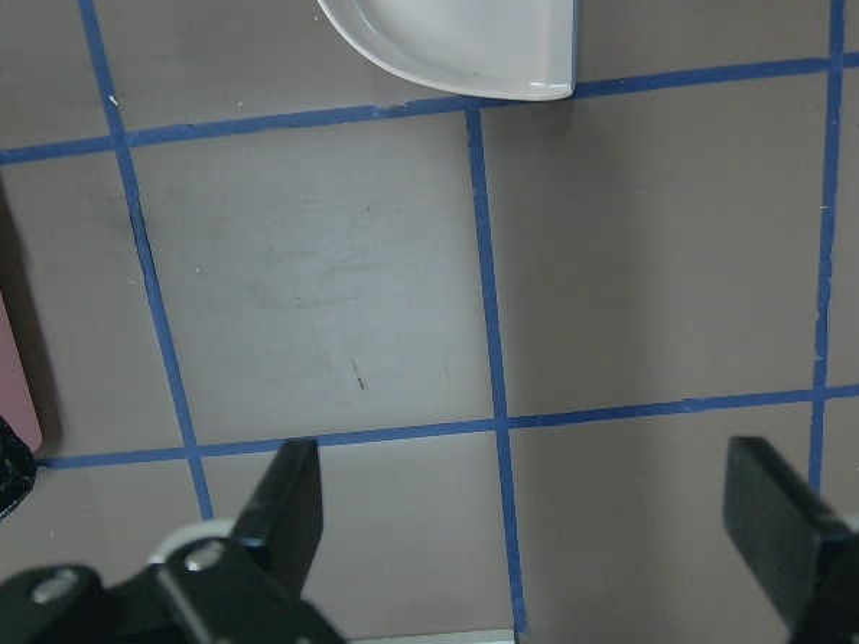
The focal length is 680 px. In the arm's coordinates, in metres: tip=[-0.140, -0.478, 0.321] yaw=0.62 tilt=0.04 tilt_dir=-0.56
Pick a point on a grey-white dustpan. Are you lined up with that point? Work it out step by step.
Grey-white dustpan: pixel (448, 16)
Spot straight below the gripper: (492, 238)
Offset right in the image: about -0.027 m
Offset up in the image: about 0.143 m
Image right, in the arm's axes = (cos(yaw), sin(yaw)) = (cos(0.62), sin(0.62)) = (0.814, 0.581)
Image up, in the arm's axes = (-sin(yaw), cos(yaw)) = (-0.581, 0.814)
Move = offset right * image right + offset up * image up = -0.027 * (0.814, 0.581) + 0.143 * (-0.581, 0.814) = (-0.105, 0.101) m
Target = tip + move = (-0.140, -0.478) + (-0.105, 0.101) = (-0.245, -0.377) m
Distance to move = sqrt((-0.105)^2 + 0.101^2) = 0.146 m
Lined up (within 0.02 m)? 0.146 >= 0.02, so no
